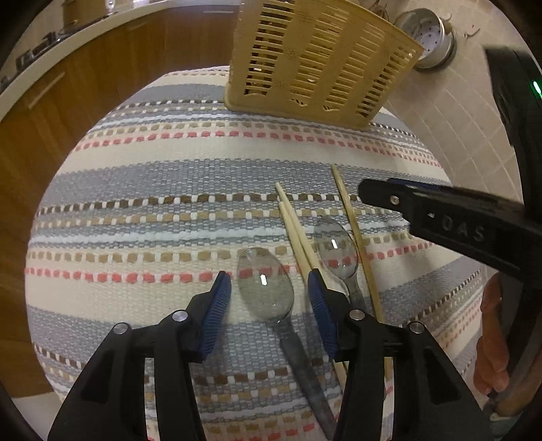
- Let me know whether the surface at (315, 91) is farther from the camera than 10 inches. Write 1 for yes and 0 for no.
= 0
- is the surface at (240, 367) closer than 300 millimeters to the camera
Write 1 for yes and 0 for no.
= 1
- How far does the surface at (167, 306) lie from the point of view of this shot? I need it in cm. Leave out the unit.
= 11.2
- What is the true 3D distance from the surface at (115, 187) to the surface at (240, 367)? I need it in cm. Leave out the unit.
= 16.2
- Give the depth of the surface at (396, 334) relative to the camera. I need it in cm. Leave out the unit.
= 6.6
